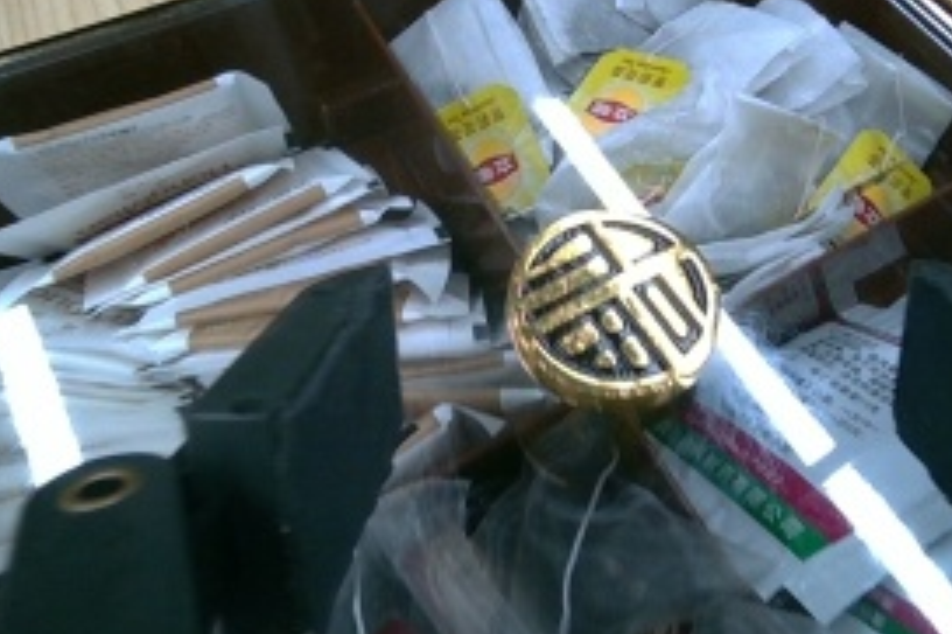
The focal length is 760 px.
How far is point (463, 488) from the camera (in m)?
0.130
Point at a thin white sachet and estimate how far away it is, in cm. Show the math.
Pixel: (36, 169)
Opposite edges: (109, 112), (126, 177)
Apparent span = sqrt((126 - 109)**2 + (177 - 112)**2) = 67 px
True span ~ 1.5 cm
Distance from the camera = focal length * true span / apparent span = 760 * 1.5 / 67 = 17.0 cm
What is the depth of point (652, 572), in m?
0.122
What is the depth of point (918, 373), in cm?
9.4
